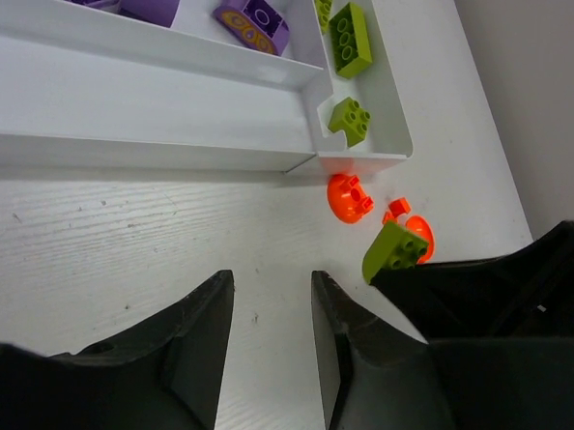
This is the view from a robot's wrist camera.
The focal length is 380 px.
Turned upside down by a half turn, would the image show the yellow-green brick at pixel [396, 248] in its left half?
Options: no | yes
yes
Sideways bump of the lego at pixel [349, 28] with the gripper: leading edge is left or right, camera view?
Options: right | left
right
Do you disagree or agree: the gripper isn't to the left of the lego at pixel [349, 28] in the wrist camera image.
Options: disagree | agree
disagree
